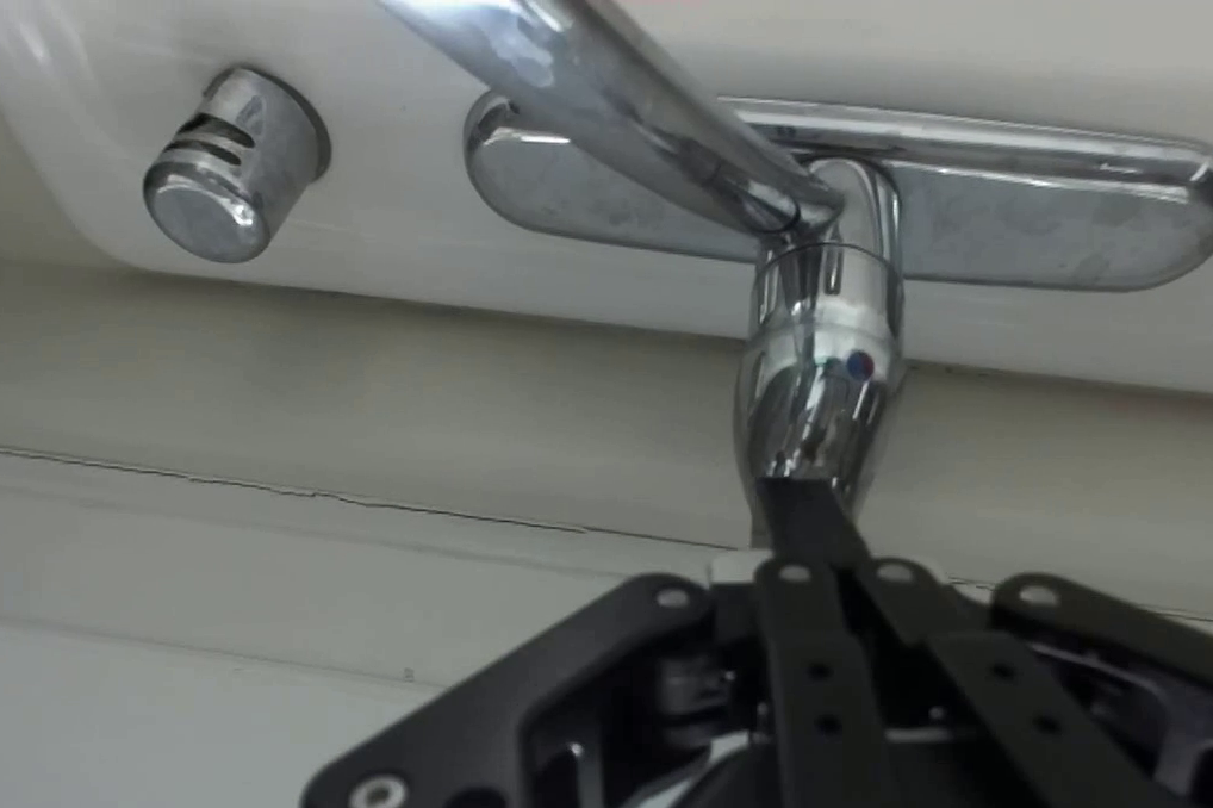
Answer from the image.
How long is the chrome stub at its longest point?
2.7 in.
